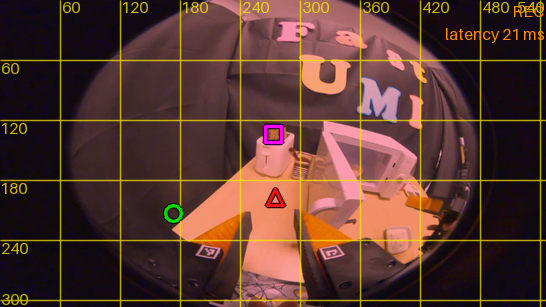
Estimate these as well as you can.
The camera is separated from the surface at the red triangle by 49 centimetres.
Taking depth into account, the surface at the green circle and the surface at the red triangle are 65 centimetres apart.
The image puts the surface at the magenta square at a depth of 62 centimetres.
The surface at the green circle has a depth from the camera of 58 centimetres.
